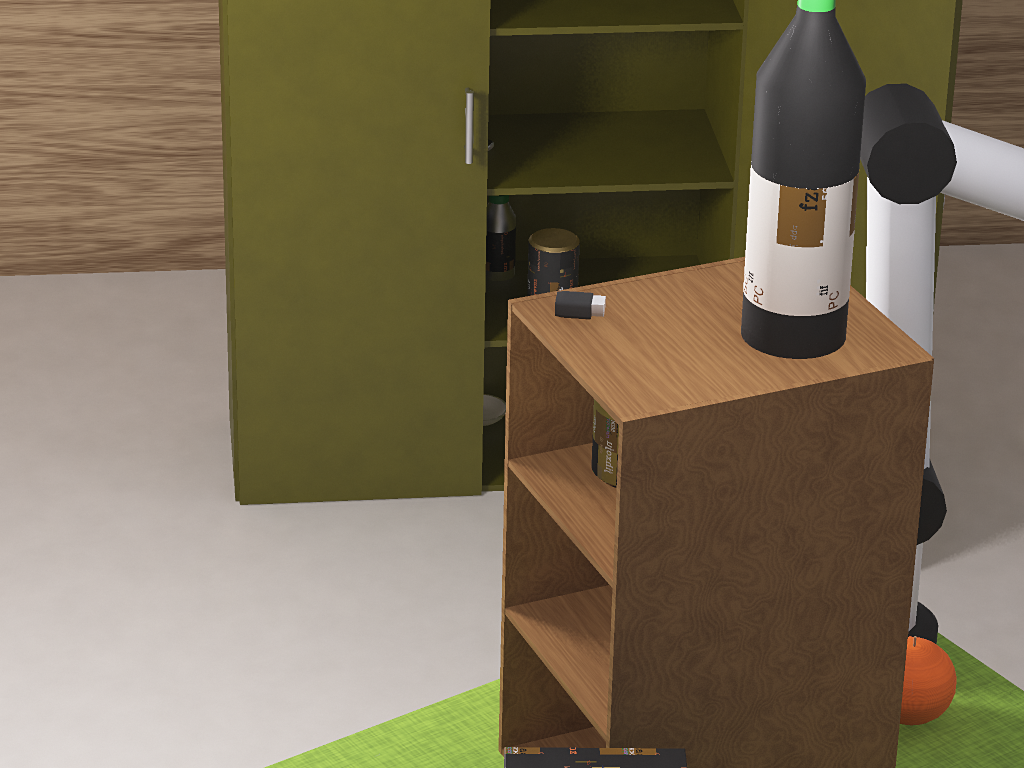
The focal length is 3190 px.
From the viewpoint of this photo, the bottle seen at (x=803, y=189) is 2.56 meters away.
Relative to the camera, the plug seen at (x=579, y=305) sits at a depth of 2.68 meters.
The z-distance from the camera to point (x=499, y=728) is 2.93 meters.
Of point (x=565, y=56) and point (x=855, y=758), the shallower in depth is point (x=855, y=758).
Of point (x=83, y=200) and point (x=843, y=668), the one nearer the lens is point (x=843, y=668).
In camera coordinates, point (x=66, y=200) has a depth of 5.22 meters.
In the real scene, the plug seen at (x=579, y=305) and the bottle seen at (x=803, y=189) are separated by 0.23 meters, point to point.
